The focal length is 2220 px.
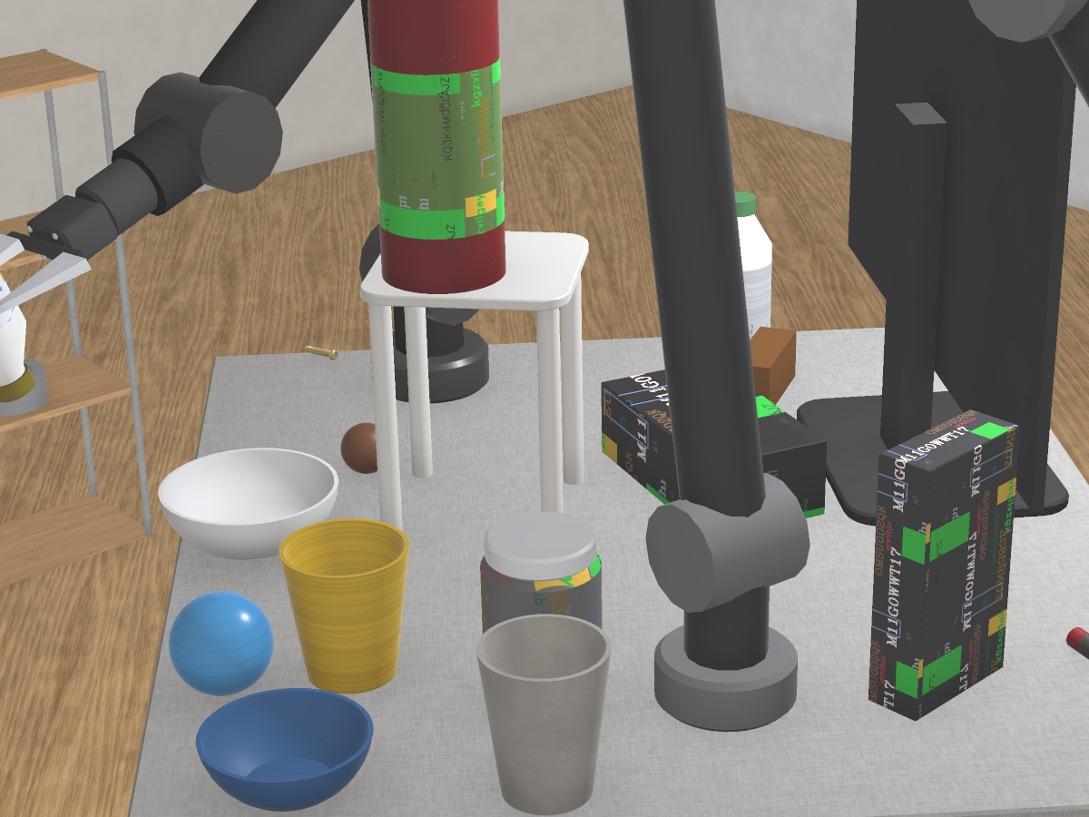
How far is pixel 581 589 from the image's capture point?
134.9cm

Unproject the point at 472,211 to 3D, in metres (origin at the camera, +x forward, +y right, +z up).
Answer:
(1.517, -0.049, 0.134)

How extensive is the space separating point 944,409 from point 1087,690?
16.73 inches

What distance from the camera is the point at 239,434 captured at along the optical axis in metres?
1.807

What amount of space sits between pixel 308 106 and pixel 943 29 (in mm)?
3695

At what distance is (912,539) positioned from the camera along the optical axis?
4.393 ft

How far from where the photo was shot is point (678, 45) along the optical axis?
1265 millimetres

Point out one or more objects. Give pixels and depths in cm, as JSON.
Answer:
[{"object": "ball", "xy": [220, 644], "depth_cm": 139.1}, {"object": "monitor", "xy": [954, 238], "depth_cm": 160.3}]

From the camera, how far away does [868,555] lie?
1590mm

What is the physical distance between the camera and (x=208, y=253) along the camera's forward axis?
15.302 ft

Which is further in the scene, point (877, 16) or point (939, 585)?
point (877, 16)

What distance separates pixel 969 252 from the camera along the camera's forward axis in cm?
156.6

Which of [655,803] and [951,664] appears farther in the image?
[951,664]

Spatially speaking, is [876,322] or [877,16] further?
[876,322]

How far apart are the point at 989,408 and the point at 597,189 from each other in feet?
11.520

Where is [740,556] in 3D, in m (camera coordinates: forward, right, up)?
(1.333, 0.117, -0.089)

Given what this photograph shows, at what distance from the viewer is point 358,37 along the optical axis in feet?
17.083
